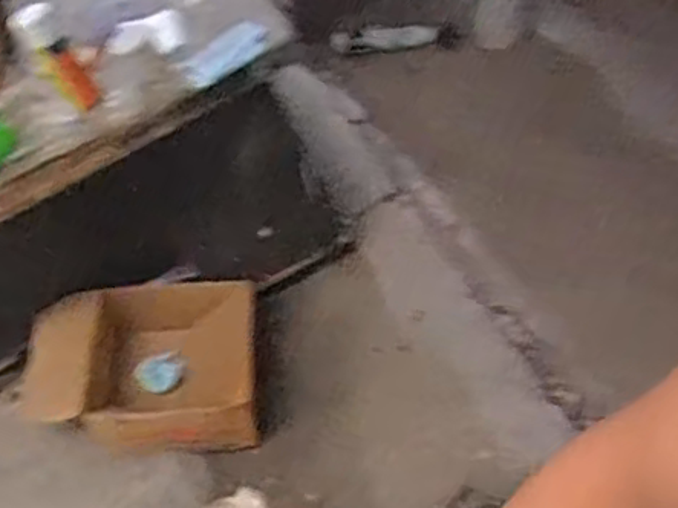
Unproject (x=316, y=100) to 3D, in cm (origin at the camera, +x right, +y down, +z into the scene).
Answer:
(-5.9, -39.8, 221.3)

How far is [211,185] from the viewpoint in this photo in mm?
1852

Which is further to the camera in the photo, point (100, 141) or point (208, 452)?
point (208, 452)

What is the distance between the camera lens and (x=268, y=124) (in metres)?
1.729

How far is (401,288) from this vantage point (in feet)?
6.209

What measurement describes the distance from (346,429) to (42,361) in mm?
664

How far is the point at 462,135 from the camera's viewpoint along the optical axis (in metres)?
2.194

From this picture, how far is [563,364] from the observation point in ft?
5.662

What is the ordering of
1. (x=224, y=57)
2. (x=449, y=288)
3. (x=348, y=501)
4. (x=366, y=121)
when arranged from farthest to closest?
(x=366, y=121), (x=449, y=288), (x=348, y=501), (x=224, y=57)

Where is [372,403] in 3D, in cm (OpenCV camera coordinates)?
(6.9, 30.7, 176.3)

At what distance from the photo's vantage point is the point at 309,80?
2130 millimetres

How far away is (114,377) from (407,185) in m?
0.814

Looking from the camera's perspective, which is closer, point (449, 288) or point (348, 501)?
point (348, 501)

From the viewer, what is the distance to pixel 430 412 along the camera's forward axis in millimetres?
1722

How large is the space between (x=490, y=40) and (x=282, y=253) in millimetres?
742

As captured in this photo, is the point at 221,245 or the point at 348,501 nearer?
the point at 348,501

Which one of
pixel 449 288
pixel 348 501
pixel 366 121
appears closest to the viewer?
pixel 348 501

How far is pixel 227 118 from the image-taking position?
5.570ft

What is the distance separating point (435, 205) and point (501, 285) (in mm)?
316

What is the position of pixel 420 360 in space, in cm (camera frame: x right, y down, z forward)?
(16.9, 22.1, 178.3)

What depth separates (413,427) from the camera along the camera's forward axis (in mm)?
1719

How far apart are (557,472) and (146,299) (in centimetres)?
148.2

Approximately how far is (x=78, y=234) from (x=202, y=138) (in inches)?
14.72
